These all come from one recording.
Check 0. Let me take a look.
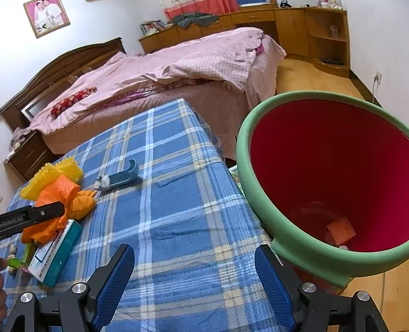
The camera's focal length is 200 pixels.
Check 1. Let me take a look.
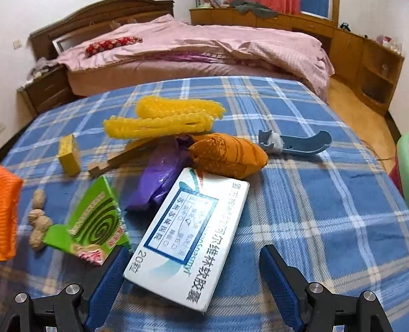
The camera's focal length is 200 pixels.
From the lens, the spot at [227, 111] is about 10 in away.
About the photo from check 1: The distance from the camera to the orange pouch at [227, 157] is 5 in.
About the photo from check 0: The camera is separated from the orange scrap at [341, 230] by 11 in.
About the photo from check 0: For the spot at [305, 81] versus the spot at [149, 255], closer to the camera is the spot at [149, 255].
